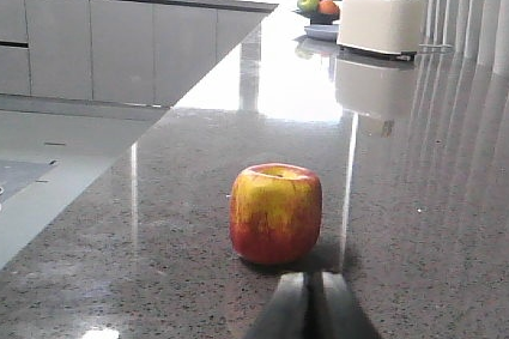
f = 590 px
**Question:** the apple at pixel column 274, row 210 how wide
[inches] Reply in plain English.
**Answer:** The real width of the apple at pixel column 274, row 210 is roughly 2.5 inches.

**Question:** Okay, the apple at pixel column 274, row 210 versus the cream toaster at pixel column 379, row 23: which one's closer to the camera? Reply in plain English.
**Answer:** Out of the apple at pixel column 274, row 210 and the cream toaster at pixel column 379, row 23, closest to the camera is the apple.

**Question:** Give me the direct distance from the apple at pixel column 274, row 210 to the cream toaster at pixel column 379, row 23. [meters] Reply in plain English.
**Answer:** From the apple at pixel column 274, row 210 to the cream toaster at pixel column 379, row 23 it is 1.279 meters.

